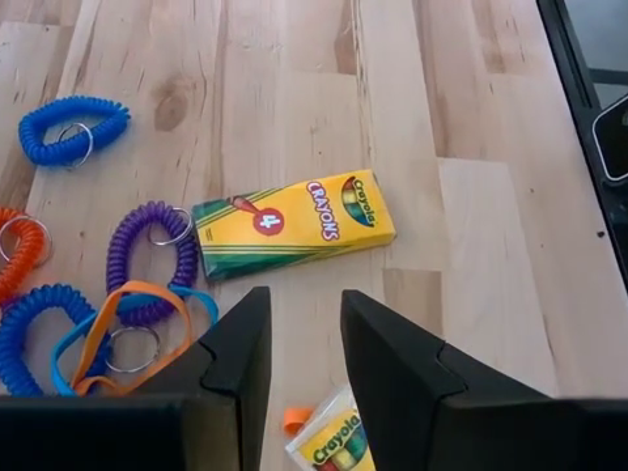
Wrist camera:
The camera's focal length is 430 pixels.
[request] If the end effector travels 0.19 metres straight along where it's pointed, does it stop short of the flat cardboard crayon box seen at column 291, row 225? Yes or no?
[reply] no
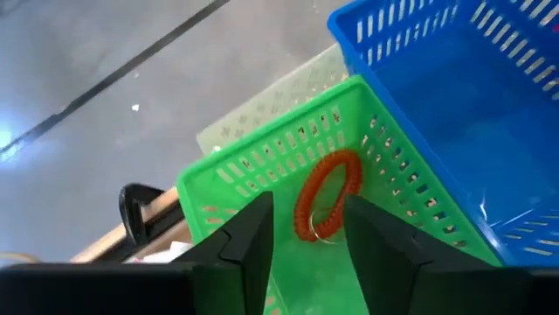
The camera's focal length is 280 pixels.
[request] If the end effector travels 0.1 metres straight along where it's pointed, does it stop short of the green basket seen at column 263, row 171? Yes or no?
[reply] no
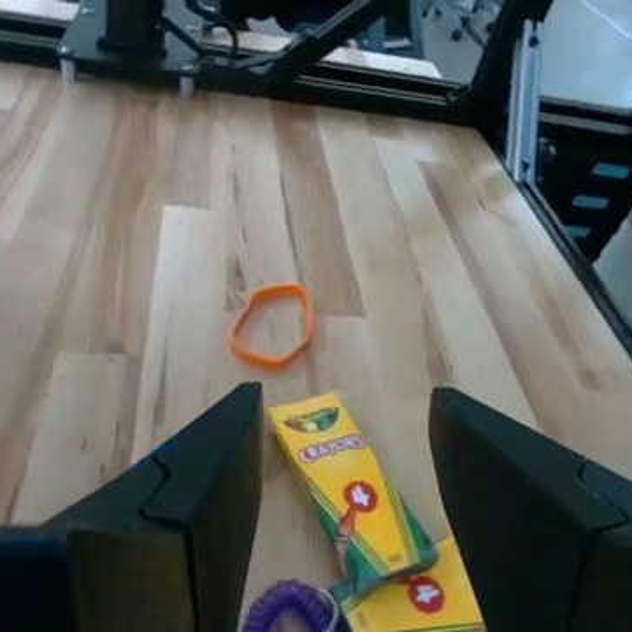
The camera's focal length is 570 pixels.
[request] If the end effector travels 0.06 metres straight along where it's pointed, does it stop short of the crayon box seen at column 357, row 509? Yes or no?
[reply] yes
